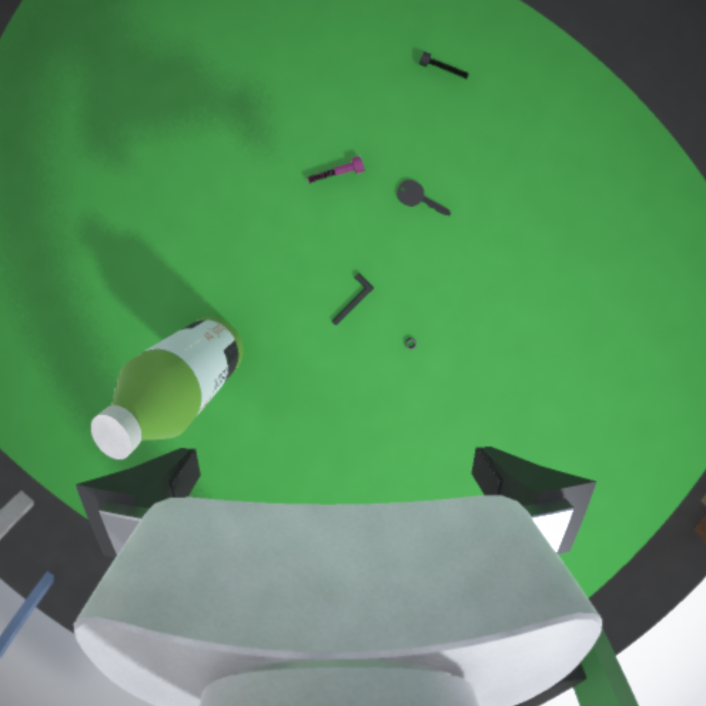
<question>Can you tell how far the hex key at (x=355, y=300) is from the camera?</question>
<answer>approximately 32.7 cm</answer>
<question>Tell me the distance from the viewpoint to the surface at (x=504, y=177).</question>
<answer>approximately 29.5 cm</answer>
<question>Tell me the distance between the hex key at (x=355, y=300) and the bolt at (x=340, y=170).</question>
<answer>approximately 11.7 cm</answer>
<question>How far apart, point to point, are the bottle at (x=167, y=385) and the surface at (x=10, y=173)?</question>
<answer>approximately 40.9 cm</answer>
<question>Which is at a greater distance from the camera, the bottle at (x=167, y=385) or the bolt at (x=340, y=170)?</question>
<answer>the bolt</answer>
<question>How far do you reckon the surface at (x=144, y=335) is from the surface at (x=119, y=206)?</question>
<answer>approximately 14.2 cm</answer>
